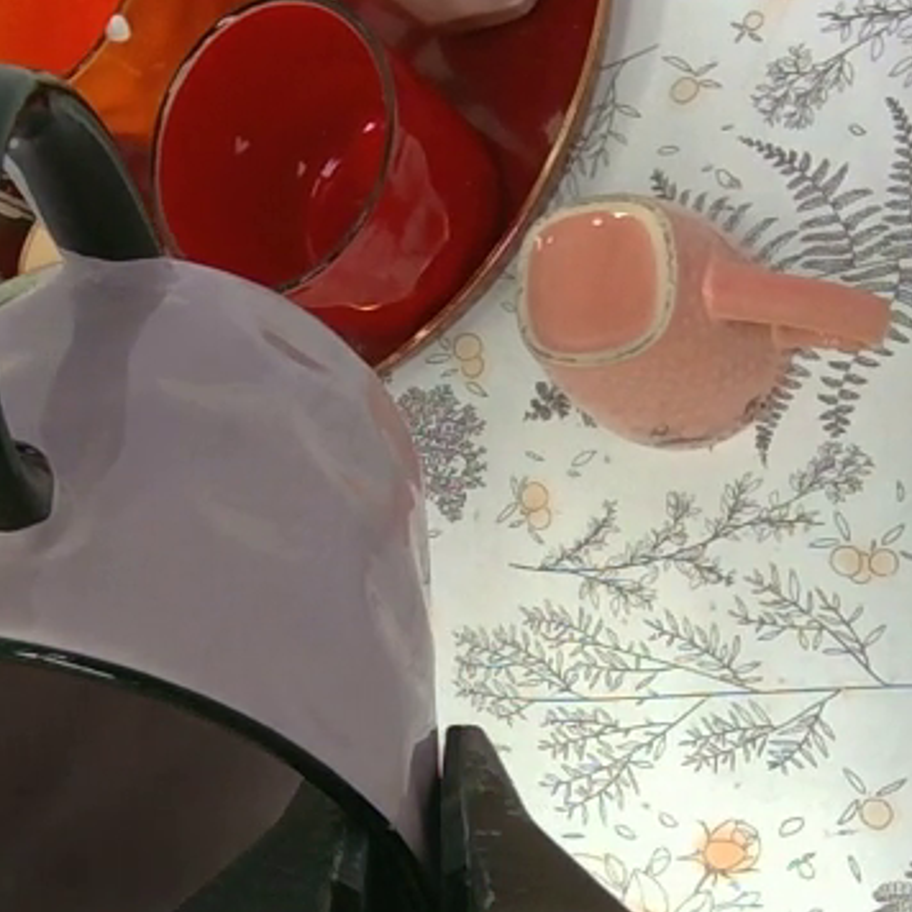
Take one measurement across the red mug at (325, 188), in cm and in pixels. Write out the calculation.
Real size: about 10.9 cm
Opposite edges: (184, 64), (449, 298)
Apparent size = sqrt((449 - 184)^2 + (298 - 64)^2) = 354 px
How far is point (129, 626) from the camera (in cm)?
9.8
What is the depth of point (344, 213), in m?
0.410
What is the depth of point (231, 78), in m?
0.348
